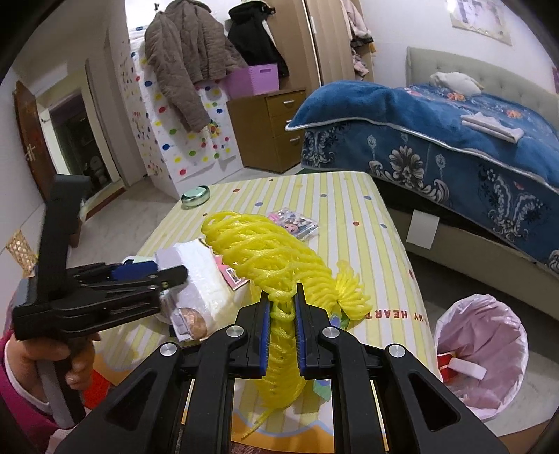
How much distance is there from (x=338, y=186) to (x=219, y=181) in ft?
4.643

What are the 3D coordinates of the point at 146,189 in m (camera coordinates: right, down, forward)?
(-1.523, -0.545, 2.029)

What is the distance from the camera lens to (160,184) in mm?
1665

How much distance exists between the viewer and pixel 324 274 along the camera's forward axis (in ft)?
0.498

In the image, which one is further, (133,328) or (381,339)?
(133,328)

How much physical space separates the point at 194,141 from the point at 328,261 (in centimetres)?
146.2

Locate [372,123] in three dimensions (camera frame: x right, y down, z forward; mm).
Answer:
(217, -273, 432)

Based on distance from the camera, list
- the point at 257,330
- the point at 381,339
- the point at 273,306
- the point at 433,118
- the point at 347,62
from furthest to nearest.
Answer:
1. the point at 347,62
2. the point at 433,118
3. the point at 381,339
4. the point at 273,306
5. the point at 257,330

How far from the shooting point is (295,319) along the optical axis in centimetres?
9.6

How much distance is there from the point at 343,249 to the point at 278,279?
0.184m

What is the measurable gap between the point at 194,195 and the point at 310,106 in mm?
361

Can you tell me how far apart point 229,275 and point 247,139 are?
1.482 m

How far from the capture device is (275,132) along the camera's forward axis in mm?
1322

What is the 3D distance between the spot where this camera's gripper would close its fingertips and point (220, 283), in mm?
113

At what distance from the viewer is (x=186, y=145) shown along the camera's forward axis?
1.312 meters

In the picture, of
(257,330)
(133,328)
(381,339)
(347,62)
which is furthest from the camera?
(347,62)

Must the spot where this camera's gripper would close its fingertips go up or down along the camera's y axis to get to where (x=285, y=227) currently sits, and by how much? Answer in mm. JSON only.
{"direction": "up", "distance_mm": 50}

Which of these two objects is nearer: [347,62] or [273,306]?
[273,306]

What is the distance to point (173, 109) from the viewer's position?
112.0 centimetres

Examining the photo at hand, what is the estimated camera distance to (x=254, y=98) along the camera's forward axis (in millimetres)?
1203

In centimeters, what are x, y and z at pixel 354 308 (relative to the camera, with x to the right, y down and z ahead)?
(6.3, 6.2, 17.4)

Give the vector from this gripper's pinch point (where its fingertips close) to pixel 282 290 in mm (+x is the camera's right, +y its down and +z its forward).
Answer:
(-1, -10, -22)

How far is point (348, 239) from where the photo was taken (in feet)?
0.938

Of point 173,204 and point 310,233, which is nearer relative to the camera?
point 310,233

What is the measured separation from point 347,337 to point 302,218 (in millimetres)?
249

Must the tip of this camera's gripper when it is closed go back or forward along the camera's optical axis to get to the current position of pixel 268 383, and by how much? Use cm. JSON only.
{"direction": "back", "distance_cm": 2.0}

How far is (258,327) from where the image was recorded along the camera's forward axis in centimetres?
8.1
